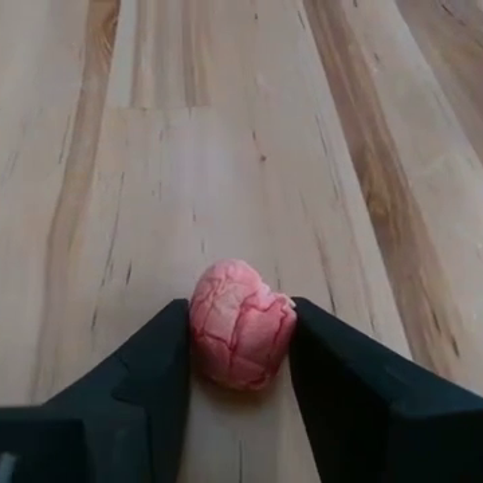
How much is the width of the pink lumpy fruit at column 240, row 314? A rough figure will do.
2 centimetres or so.

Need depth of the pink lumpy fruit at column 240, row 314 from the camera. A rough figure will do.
Estimated at 9 centimetres.

